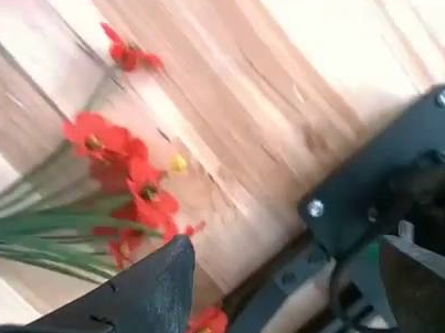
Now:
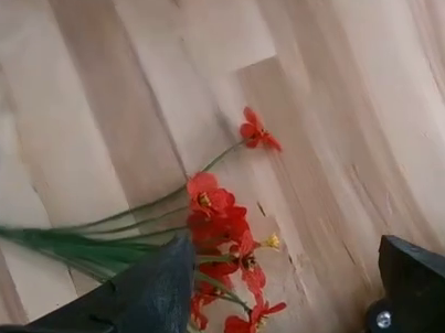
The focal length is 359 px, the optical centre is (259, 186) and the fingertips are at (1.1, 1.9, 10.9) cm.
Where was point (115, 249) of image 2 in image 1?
[20, 223]
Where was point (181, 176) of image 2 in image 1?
[62, 124]
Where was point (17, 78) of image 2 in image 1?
out of view
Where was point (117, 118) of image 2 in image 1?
out of view
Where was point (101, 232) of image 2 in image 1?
out of view
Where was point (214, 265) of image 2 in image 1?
[128, 206]
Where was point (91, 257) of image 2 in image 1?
out of view
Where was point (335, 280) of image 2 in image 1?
[262, 185]
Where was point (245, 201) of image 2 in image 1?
[142, 131]
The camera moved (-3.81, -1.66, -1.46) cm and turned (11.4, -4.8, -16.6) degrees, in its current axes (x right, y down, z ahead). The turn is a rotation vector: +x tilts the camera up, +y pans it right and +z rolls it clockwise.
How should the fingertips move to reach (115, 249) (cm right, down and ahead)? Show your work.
In image 1: (20, 223)
Lens distortion: small
With the camera's turn undone = (20, 223) rotated by (-11.4, 4.8, 16.6) degrees = (46, 228)
Shift in x = 46 - 115 = -69 px
Pixels from centre = 46 - 259 = -213 px
Depth = (focal length × move right - pixels from centre × move ahead) / shift = (359 × (-3.81) - (-213) × (-1.46)) / (-69) = (-1367.79 - 310.98) / (-69) = -1678.77 / (-69) = 24.3 cm
Right of the camera = (x - centre x) × depth / focal length = (115 - 259) × 24.3 / 359 = -9.7 cm
Down from the camera = (y - centre y) × depth / focal length = (249 - 186) × 24.3 / 359 = 4.3 cm
Offset = (right, down, depth) - fingertips = (-9.7, 4.3, 24.3) - (1.1, 1.9, 10.9) = (-10.8, 2.4, 13.4) cm
If I closed now, would that point be between the fingertips? no
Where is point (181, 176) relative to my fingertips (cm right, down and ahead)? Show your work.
In image 1: (62, 124)
Lens distortion: small
With the camera's turn undone = (62, 124) rotated by (-11.4, 4.8, 16.6) degrees = (118, 150)
Shift in x = 118 - 181 = -63 px
Pixels from centre = 118 - 259 = -141 px
Depth = (focal length × move right - pixels from centre × move ahead) / shift = (359 × (-3.81) - (-141) × (-1.46)) / (-63) = (-1367.79 - 205.86) / (-63) = -1573.65 / (-63) = 25.0 cm
Right of the camera = (x - centre x) × depth / focal length = (181 - 259) × 25.0 / 359 = -5.4 cm
Down from the camera = (y - centre y) × depth / focal length = (176 - 186) × 25.0 / 359 = -0.7 cm
Offset = (right, down, depth) - fingertips = (-5.4, -0.7, 25.0) - (1.1, 1.9, 10.9) = (-6.5, -2.6, 14.1) cm
If I closed now, would that point be between the fingertips? no
